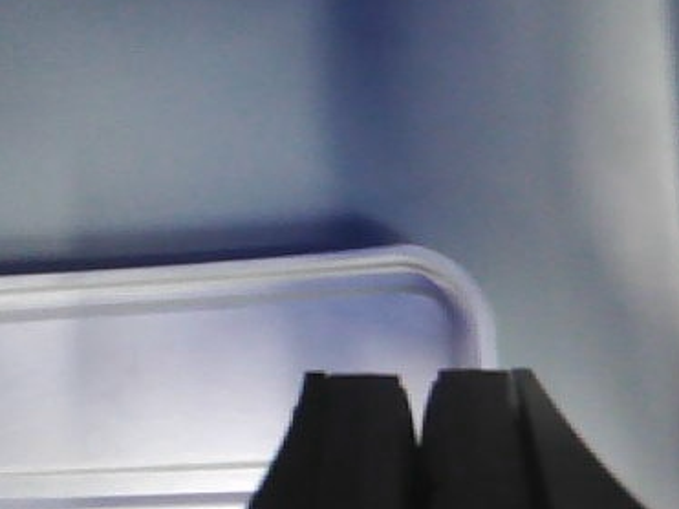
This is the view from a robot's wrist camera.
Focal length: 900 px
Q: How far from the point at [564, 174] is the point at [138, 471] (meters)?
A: 0.118 meters
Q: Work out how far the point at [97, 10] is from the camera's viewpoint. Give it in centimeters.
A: 21.7 centimeters
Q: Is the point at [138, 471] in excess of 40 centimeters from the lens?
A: No
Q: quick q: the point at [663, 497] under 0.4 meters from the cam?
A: Yes
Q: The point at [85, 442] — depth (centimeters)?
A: 21.7 centimeters
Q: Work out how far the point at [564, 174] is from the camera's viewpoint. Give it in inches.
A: 7.7 inches
